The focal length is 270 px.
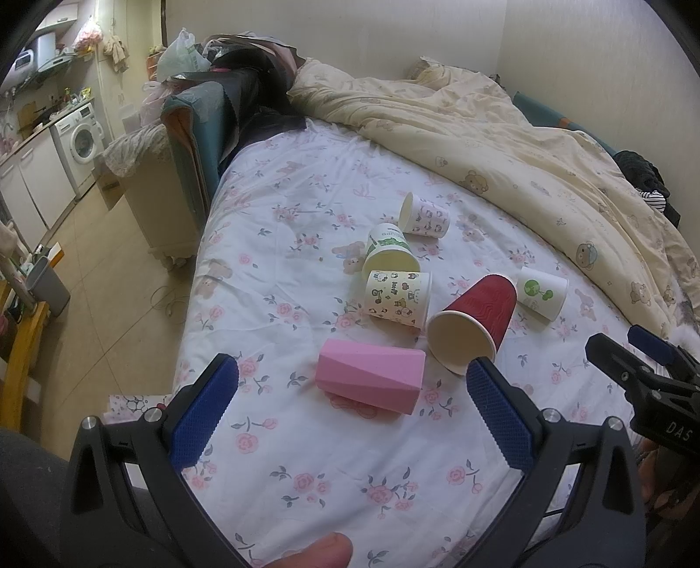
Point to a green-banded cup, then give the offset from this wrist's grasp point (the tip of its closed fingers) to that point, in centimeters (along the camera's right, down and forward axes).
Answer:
(388,256), offset (4.4, -6.4, 18.4)

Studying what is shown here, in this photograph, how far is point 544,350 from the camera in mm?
305

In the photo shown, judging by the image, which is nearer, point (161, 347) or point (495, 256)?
point (495, 256)

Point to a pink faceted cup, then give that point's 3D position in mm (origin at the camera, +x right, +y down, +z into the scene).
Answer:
(370,380), at (17, 88, 226)

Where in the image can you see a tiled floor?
(101, 280)

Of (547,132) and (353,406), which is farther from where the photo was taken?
(547,132)

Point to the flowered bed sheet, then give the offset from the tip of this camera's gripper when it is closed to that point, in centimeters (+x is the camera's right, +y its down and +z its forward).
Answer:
[280,245], offset (-10.6, -8.8, 26.2)

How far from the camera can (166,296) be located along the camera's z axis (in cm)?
87.4

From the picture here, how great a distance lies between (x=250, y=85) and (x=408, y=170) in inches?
23.16

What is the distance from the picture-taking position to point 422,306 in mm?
279

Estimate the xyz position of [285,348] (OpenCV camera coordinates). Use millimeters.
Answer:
(-74, 75, 288)

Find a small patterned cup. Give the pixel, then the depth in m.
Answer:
(425,215), 0.402 m

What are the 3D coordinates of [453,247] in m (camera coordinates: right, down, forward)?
(0.173, -0.056, 0.437)

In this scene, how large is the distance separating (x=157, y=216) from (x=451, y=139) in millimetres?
904

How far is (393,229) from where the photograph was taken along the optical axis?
1.186ft

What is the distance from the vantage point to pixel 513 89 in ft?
3.65

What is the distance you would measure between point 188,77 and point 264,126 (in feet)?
1.01

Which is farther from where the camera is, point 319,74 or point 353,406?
point 319,74

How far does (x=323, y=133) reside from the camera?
2.406 feet

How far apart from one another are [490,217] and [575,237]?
190 mm

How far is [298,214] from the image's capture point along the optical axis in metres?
0.44

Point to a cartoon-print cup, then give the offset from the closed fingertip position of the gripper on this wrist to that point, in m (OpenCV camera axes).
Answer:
[398,298], offset (0.051, -0.016, 0.156)

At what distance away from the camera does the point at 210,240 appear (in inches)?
14.66
